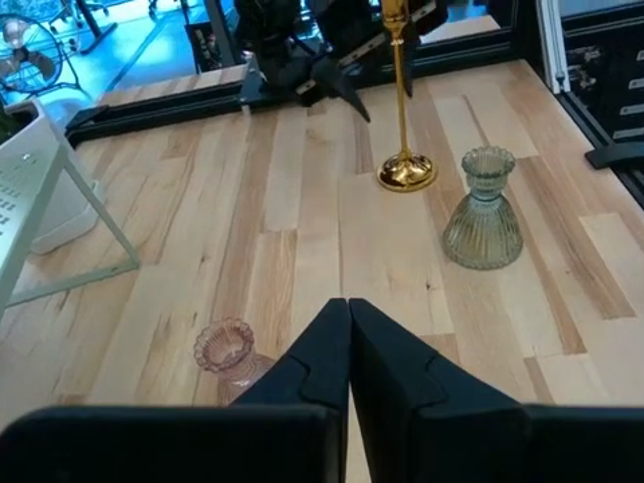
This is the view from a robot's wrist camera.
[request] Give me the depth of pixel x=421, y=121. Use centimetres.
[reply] 60.3 centimetres
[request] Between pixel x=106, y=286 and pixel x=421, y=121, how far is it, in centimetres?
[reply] 45.3 centimetres
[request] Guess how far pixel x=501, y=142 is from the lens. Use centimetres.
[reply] 53.1 centimetres
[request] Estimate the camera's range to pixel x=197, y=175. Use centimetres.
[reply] 61.4 centimetres
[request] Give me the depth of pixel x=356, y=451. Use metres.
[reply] 0.306 metres
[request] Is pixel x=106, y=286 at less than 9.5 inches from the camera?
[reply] no
